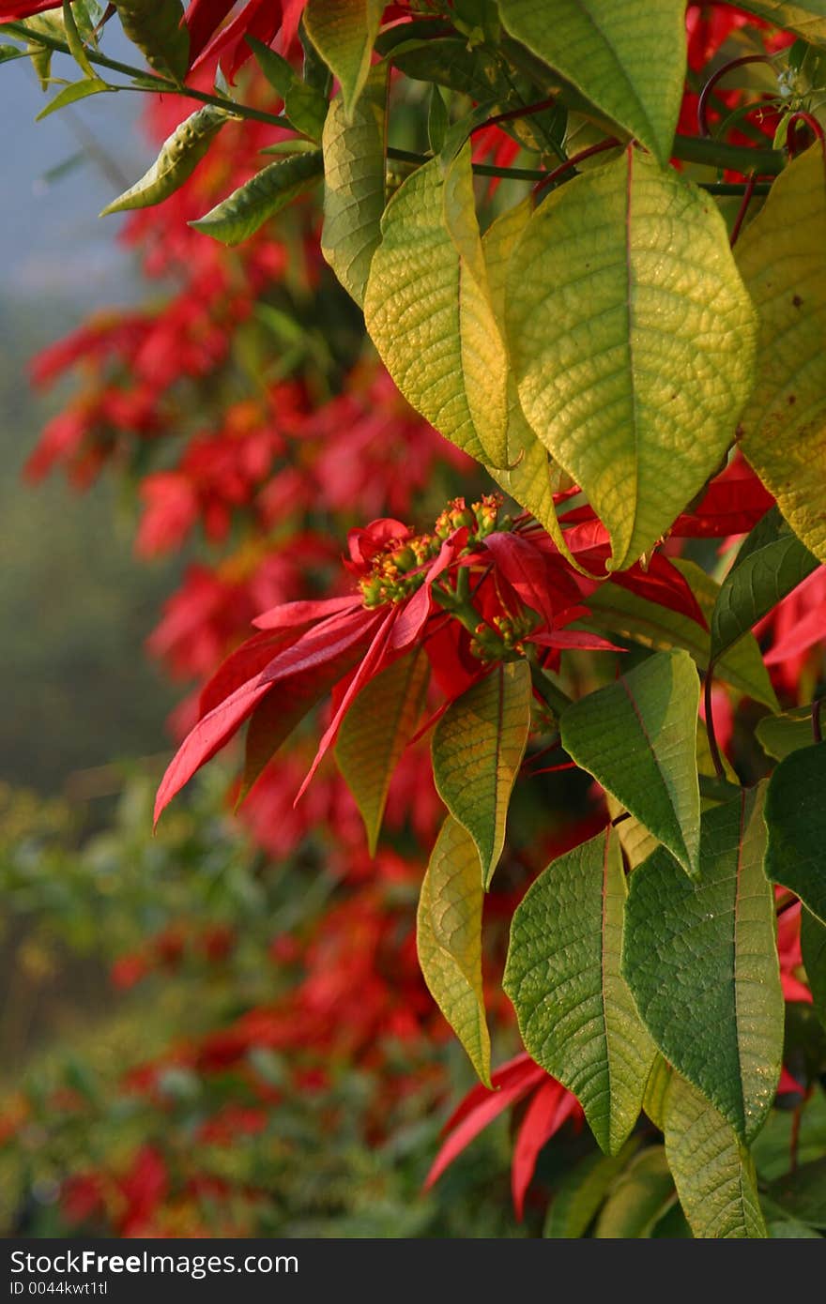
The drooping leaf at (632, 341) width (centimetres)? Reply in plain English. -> To grasp the drooping leaf at (632, 341), the gripper must open about 6.1cm.
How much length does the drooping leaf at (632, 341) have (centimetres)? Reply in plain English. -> In the real world, the longest dimension of the drooping leaf at (632, 341) is about 10.0cm.
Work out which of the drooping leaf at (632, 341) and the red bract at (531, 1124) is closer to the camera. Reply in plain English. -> Comparing how far the drooping leaf at (632, 341) and the red bract at (531, 1124) are from the camera, the nearer is the drooping leaf.
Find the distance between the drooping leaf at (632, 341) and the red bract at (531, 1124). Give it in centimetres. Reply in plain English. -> Between the drooping leaf at (632, 341) and the red bract at (531, 1124), the distance is 37.2cm.
